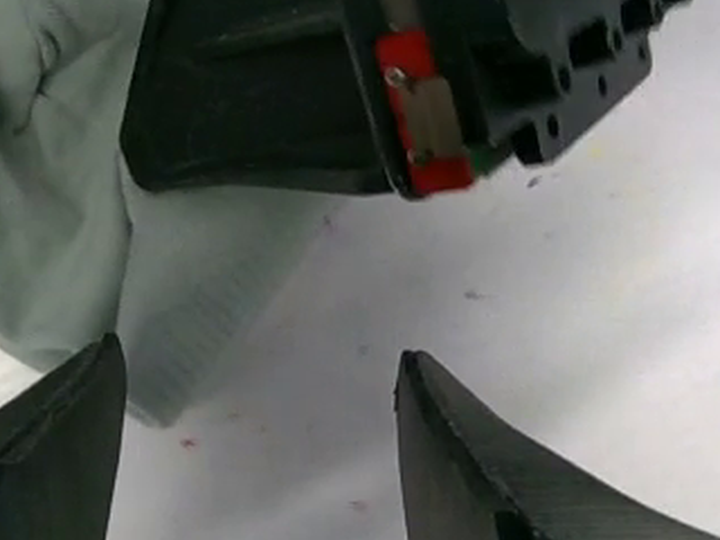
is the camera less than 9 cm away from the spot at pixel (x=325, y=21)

No

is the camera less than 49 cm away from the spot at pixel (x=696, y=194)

Yes

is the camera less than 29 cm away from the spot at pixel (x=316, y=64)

Yes

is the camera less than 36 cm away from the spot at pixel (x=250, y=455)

Yes

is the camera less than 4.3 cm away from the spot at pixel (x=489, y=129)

No

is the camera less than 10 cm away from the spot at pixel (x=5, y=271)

No

